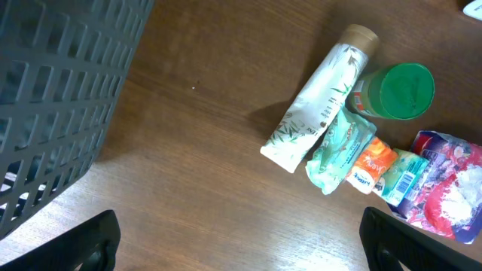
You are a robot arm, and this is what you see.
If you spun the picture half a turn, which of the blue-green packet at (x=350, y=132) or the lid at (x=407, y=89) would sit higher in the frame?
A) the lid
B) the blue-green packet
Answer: B)
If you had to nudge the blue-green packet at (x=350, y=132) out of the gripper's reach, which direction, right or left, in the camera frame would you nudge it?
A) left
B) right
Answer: B)
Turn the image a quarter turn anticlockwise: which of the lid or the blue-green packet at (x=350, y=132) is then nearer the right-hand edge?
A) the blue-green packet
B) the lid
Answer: A)
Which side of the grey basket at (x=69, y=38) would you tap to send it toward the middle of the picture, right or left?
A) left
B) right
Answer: A)
